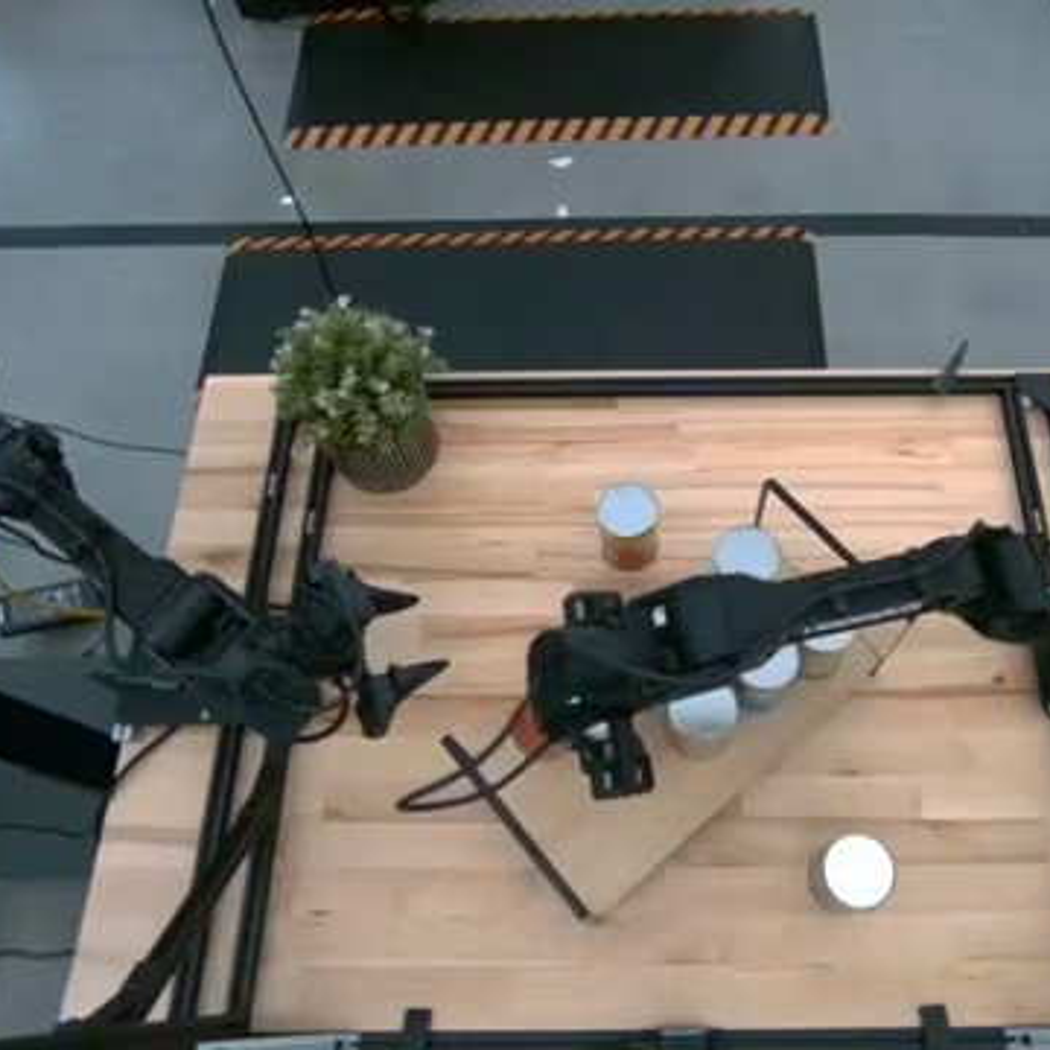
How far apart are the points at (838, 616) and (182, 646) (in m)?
0.529
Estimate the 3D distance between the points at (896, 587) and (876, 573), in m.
0.018
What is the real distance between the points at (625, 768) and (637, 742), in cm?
3.4
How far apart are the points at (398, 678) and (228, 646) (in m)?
0.145
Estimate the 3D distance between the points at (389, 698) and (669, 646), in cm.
27.4
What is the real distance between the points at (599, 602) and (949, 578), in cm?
30.9
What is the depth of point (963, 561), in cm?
67.6
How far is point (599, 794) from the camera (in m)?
0.770
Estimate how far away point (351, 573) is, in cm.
90.7
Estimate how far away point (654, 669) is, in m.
0.676
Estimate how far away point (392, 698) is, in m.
0.824
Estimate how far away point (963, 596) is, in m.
0.666
